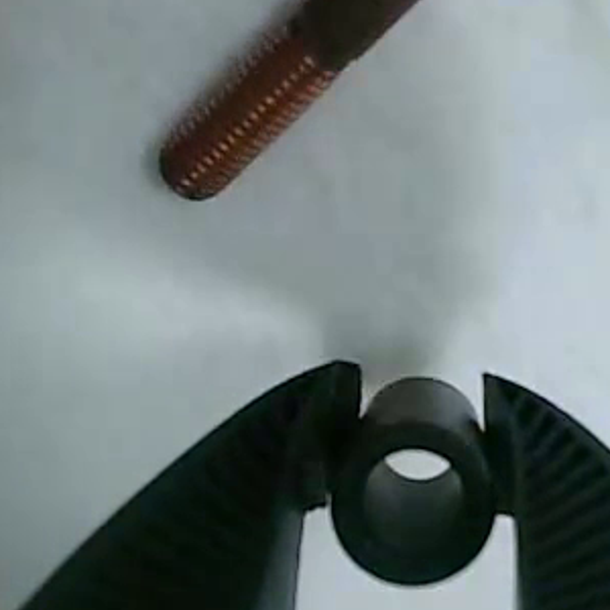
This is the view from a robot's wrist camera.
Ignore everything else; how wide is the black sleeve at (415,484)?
0.021 m
